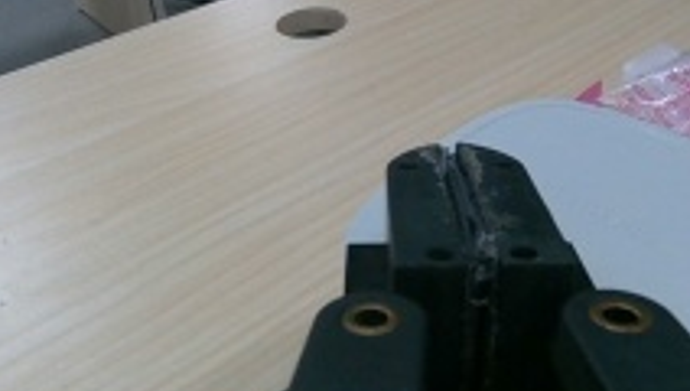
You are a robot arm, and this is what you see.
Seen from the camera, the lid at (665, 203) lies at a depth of 156 millimetres.
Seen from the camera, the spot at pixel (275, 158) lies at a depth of 360 millimetres.
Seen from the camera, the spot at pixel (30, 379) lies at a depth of 265 millimetres.
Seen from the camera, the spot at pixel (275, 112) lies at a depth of 394 millimetres.
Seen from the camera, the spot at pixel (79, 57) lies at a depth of 468 millimetres.
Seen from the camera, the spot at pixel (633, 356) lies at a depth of 66 millimetres.
